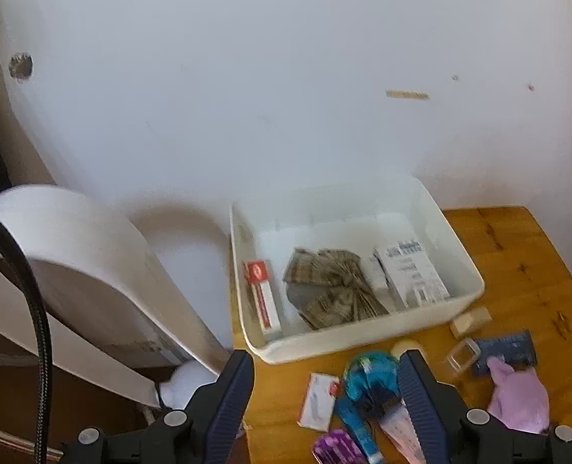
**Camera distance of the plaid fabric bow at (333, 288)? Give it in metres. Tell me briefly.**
Its depth is about 0.440 m.

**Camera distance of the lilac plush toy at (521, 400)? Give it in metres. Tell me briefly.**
Its depth is about 0.272 m.

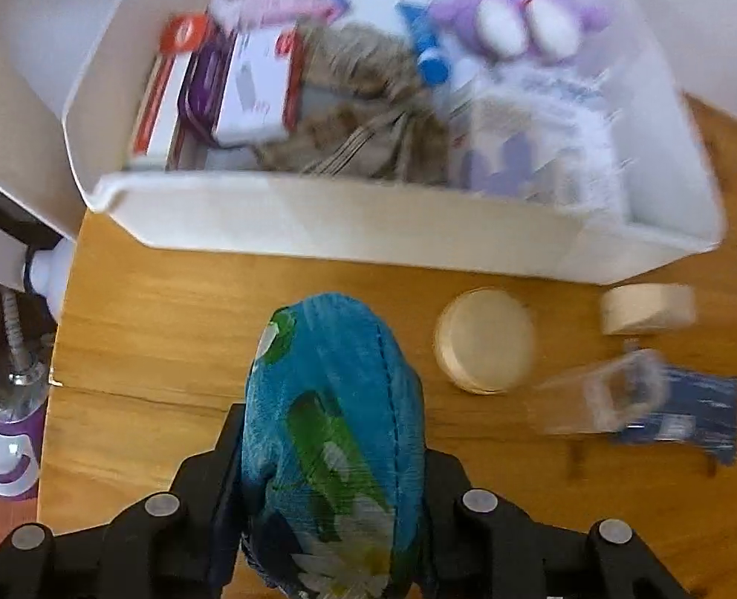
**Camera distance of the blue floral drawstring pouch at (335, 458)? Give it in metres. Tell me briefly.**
Its depth is about 0.078 m.

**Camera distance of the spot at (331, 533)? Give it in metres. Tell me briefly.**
Its depth is about 0.075 m.

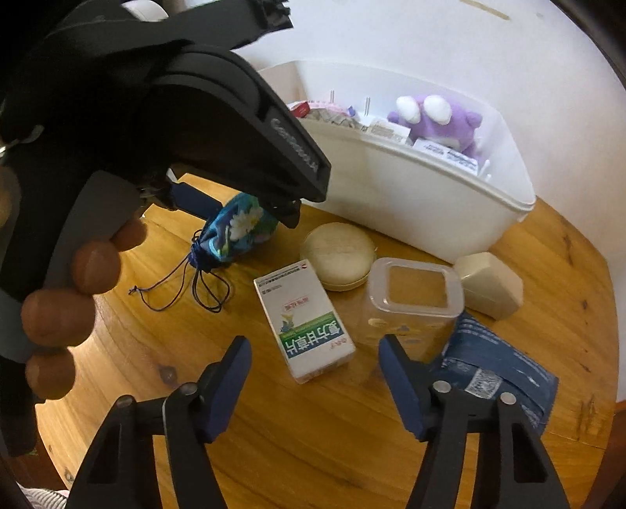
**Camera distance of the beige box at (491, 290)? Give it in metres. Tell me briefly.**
Its depth is about 0.132 m.

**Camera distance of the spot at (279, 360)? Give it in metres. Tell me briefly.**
Its depth is about 0.144 m.

